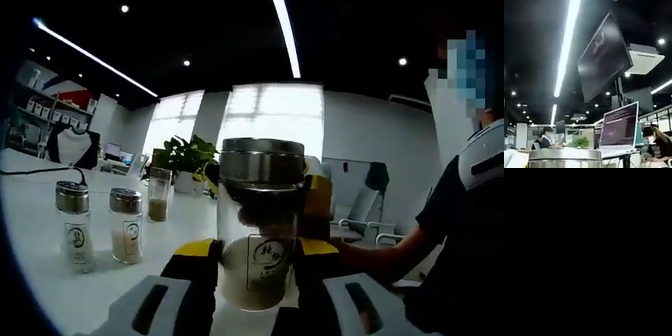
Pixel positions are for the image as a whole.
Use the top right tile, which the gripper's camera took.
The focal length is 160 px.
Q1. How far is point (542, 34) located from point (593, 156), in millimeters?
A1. Estimated: 3165 millimeters.

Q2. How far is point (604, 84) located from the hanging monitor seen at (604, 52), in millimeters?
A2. Estimated: 181 millimeters.

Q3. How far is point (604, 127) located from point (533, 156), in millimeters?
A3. Estimated: 953 millimeters.

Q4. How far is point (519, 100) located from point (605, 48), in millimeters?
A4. Estimated: 5575 millimeters.

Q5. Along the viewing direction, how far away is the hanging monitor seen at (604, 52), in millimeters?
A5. The depth is 894 millimeters.

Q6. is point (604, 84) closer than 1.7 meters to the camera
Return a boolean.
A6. True

